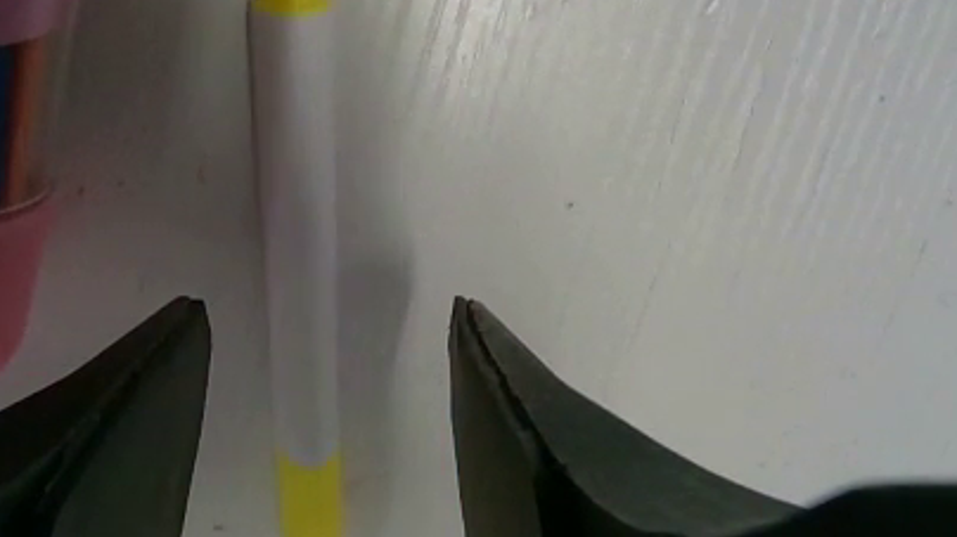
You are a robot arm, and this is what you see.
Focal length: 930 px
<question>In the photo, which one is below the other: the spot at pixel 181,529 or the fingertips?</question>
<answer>The spot at pixel 181,529 appears below the fingertips in the photo.</answer>
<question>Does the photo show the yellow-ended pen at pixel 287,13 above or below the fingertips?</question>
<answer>The yellow-ended pen at pixel 287,13 appears above the fingertips in the photo.</answer>
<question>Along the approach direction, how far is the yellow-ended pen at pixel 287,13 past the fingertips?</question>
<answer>That'd be 1.6 in.</answer>
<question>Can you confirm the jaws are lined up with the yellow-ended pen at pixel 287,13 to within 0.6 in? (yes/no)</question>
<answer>No.</answer>
